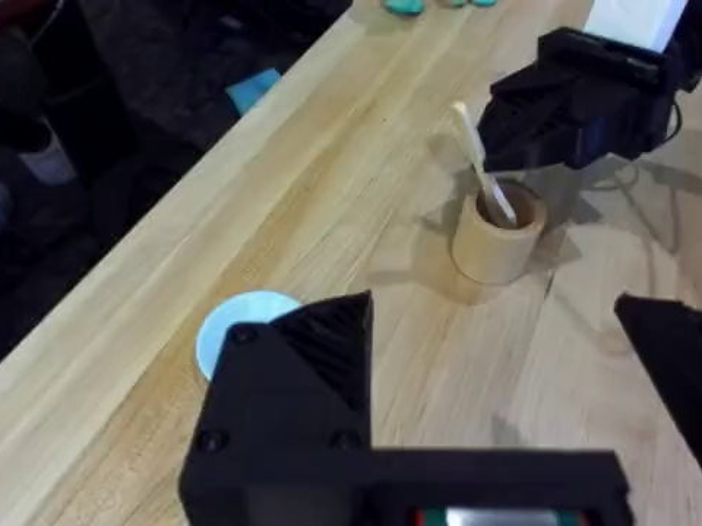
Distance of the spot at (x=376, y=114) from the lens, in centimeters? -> It's roughly 52.8 cm from the lens.
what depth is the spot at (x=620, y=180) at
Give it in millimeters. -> I'd estimate 478 mm.
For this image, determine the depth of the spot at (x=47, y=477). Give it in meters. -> It's 0.319 m away.
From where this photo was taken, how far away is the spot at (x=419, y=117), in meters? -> Around 0.526 m.
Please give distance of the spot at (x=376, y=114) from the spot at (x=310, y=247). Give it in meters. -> Straight line: 0.178 m.
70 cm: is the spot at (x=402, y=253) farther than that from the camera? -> No
